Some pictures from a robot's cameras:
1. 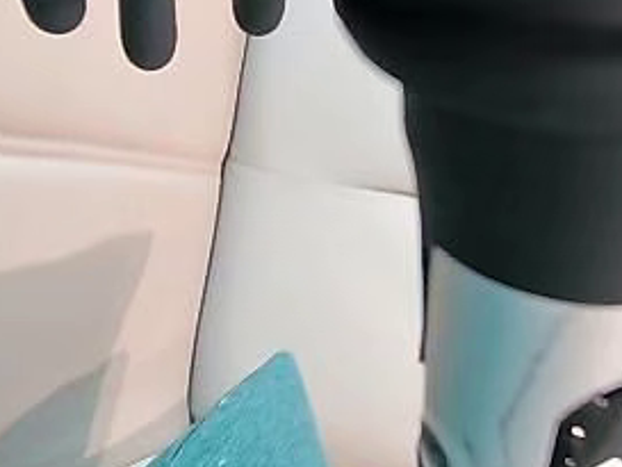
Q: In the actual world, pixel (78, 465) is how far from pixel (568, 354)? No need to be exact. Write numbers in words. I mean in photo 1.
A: Thirteen inches.
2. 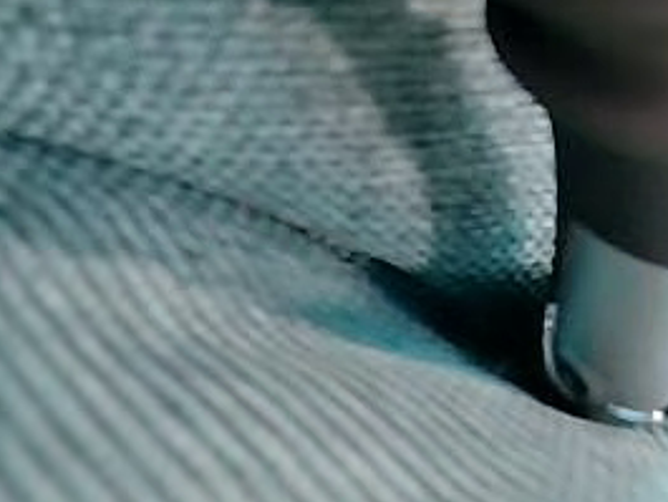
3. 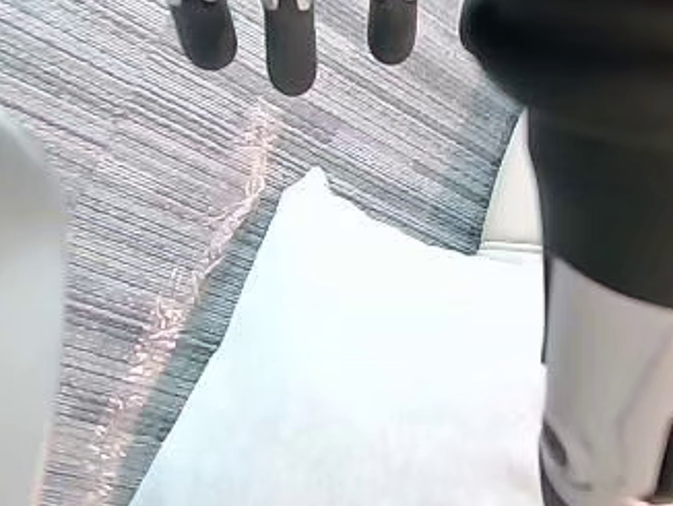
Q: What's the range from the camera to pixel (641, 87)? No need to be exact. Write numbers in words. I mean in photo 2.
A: Three inches.
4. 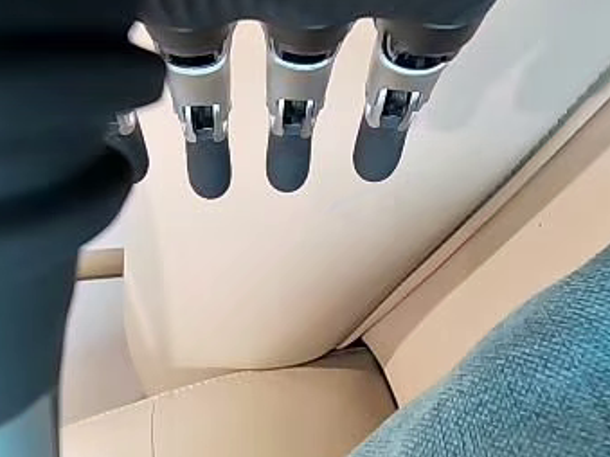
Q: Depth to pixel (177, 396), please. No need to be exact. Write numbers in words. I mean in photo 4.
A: Twenty-one inches.
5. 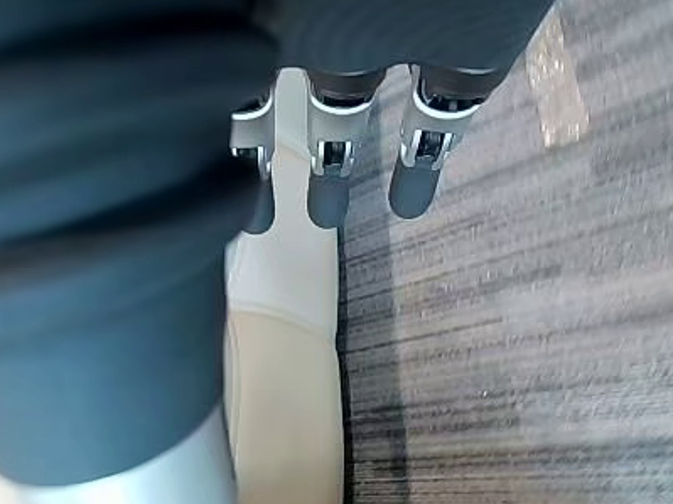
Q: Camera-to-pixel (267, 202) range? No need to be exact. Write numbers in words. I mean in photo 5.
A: Seven inches.
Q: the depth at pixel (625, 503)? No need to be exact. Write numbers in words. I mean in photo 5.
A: Sixteen inches.
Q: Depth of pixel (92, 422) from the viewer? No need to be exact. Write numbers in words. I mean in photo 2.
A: Three inches.
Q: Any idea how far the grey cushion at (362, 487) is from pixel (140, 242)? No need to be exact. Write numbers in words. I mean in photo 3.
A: Twelve inches.
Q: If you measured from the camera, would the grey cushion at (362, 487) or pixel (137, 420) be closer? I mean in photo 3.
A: The grey cushion at (362, 487).
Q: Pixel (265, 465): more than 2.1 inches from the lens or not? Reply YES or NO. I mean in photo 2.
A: YES.
